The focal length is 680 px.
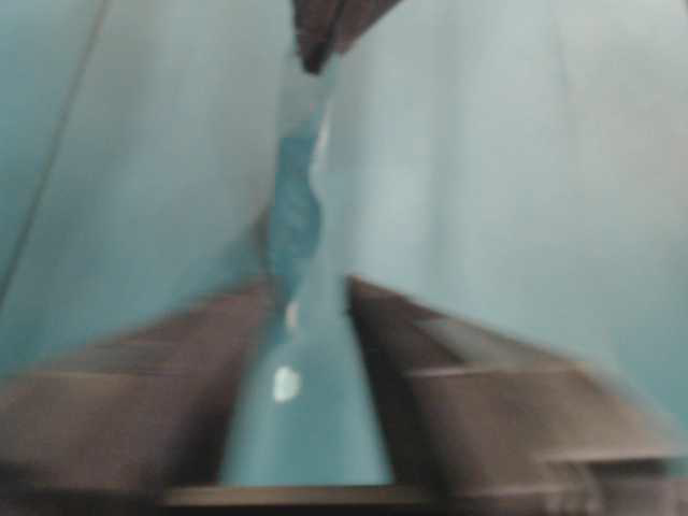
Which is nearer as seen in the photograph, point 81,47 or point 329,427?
point 329,427

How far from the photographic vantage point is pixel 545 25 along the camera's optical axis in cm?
49.2

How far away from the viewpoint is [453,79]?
0.444 metres

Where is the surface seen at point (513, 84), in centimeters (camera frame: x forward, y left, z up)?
(45.1, -12.0, 11.2)

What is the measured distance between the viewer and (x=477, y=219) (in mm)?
385

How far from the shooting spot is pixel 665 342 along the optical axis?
1.181 ft

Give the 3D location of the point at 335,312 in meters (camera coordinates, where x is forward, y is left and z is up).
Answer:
(0.338, -0.002, -0.029)

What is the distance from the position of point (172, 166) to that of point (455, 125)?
174 millimetres

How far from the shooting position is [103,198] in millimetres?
352

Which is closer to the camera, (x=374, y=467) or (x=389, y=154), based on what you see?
(x=374, y=467)

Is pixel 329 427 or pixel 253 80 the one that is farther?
pixel 253 80

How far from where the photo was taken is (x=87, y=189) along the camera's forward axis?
1.159 ft

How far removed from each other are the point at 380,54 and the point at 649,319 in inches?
9.07

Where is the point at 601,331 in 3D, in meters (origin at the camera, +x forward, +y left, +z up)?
(0.357, -0.141, -0.041)

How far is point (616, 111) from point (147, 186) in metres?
0.307

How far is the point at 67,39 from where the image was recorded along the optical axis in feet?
1.338

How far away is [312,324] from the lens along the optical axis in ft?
1.088

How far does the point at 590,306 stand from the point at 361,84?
0.190 metres

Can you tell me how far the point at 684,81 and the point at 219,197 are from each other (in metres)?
0.347

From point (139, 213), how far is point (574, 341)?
23.3 cm

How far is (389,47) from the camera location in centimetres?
45.0
